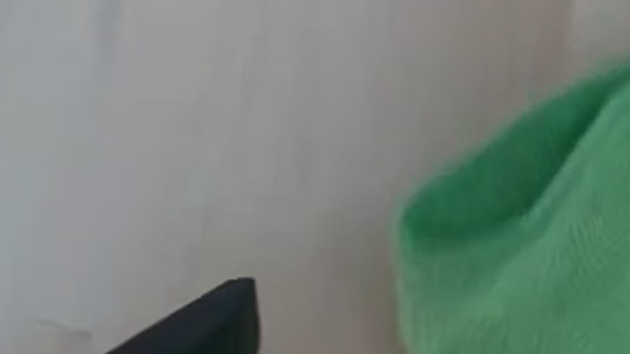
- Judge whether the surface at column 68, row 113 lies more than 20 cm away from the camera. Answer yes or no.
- no
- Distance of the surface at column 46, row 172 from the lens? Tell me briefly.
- Maybe 14.6 cm.
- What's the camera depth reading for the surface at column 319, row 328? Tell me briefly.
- Estimated at 14.6 cm.
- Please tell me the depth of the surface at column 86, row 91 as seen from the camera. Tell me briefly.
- Around 14.9 cm.
